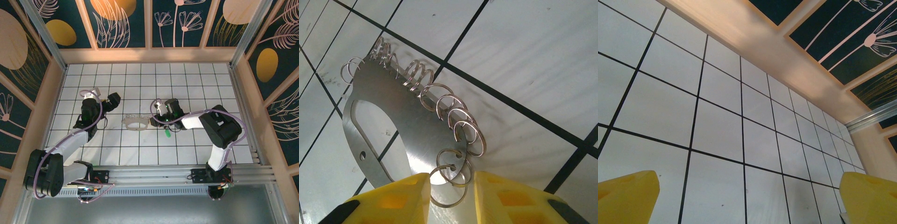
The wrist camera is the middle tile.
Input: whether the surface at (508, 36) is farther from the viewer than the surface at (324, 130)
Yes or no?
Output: no
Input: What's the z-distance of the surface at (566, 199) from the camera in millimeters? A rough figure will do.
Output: 80 millimetres
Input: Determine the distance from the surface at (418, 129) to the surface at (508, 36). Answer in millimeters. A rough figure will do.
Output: 85 millimetres
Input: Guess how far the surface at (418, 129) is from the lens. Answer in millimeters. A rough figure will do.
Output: 131 millimetres
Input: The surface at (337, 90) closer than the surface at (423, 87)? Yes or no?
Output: no
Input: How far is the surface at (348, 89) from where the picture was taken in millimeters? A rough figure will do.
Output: 198 millimetres
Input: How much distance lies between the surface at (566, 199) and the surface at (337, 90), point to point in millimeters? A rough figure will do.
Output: 233 millimetres
